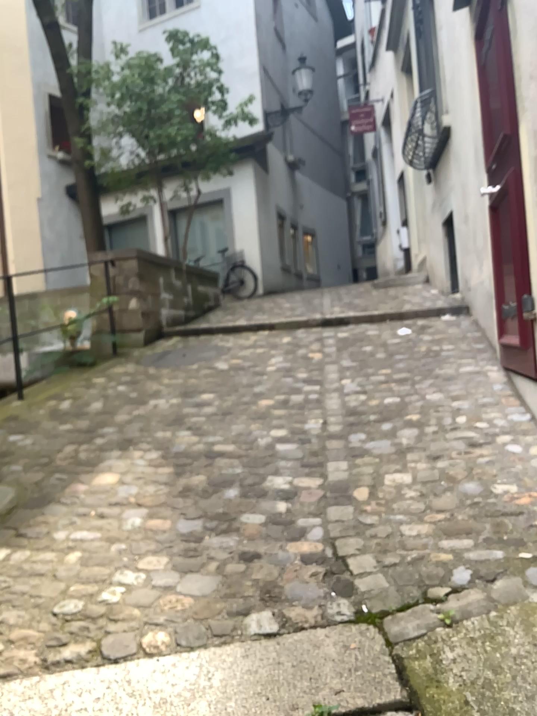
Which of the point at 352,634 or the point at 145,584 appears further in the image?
the point at 145,584

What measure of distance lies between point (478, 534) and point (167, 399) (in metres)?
2.13

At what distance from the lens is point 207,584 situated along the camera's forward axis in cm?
172

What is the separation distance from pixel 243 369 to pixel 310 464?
168cm

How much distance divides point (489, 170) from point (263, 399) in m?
1.63

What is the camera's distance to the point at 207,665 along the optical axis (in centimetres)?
138

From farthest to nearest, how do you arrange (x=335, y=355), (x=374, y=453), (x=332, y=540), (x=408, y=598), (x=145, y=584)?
1. (x=335, y=355)
2. (x=374, y=453)
3. (x=332, y=540)
4. (x=145, y=584)
5. (x=408, y=598)

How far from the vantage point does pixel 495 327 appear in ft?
10.7

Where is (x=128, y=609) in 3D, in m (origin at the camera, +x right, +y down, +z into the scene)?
(-0.37, 0.70, 1.62)

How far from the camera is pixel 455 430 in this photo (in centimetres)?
259

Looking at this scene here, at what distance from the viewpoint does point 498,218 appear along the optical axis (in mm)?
2830

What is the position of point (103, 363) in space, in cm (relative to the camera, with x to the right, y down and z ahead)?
(-129, 11, 478)

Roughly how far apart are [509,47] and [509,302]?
116cm

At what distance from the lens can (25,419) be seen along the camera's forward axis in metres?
3.41

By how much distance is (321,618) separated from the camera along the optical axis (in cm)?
154

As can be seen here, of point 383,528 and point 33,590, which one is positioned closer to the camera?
point 33,590

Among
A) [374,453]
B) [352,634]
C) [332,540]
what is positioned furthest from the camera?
[374,453]

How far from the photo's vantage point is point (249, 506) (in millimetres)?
2189

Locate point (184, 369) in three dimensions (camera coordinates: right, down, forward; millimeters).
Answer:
(-578, 133, 4230)

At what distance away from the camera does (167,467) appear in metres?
2.59

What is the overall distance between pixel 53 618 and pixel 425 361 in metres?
2.78

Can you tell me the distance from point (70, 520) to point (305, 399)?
4.88 feet

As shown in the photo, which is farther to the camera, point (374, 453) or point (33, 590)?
point (374, 453)
